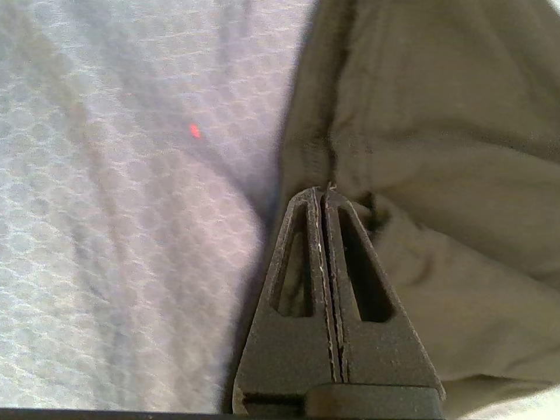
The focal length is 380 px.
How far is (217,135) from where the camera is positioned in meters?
0.155

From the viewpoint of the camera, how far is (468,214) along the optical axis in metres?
0.215

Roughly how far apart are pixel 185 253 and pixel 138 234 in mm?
21

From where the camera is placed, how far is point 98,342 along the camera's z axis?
0.497 ft

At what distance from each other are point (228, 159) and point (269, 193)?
0.075ft

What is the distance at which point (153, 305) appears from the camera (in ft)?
0.412

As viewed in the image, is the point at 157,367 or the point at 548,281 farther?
the point at 548,281

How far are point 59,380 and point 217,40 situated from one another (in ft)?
0.482

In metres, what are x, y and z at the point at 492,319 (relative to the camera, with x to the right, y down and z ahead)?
(0.119, 0.062, 0.210)

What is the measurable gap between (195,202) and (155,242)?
0.023 m

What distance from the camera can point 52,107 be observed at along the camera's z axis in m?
0.136

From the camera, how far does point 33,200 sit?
0.137 m

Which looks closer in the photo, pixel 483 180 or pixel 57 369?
pixel 57 369

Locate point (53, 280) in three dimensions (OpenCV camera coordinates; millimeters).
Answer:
(-85, 27, 142)

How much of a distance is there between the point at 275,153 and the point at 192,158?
40mm

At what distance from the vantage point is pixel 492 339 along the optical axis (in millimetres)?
211

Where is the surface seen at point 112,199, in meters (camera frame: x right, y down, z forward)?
(-0.054, -0.003, 0.122)

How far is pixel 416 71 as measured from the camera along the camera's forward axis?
184 mm

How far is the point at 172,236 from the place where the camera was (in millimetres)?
132

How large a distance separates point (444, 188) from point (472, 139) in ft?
0.102

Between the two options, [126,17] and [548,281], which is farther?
[548,281]
